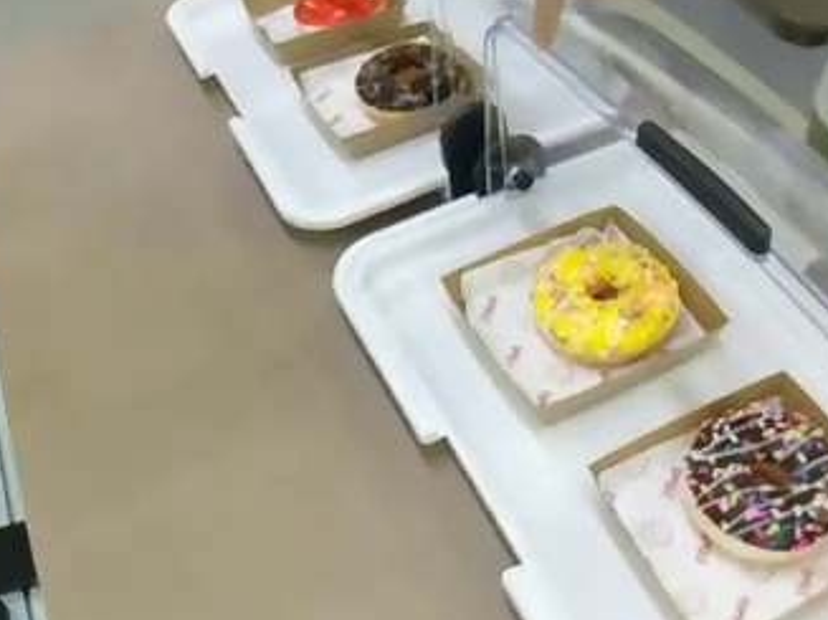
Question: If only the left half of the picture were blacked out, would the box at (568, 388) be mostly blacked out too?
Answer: No

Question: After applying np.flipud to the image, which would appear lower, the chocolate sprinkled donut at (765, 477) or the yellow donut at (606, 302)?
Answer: The yellow donut

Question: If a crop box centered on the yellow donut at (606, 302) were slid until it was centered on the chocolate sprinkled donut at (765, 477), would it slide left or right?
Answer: Right

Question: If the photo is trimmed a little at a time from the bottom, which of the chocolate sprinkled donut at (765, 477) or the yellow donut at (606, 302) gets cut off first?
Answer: The chocolate sprinkled donut

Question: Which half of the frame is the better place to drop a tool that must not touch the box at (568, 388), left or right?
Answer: Left

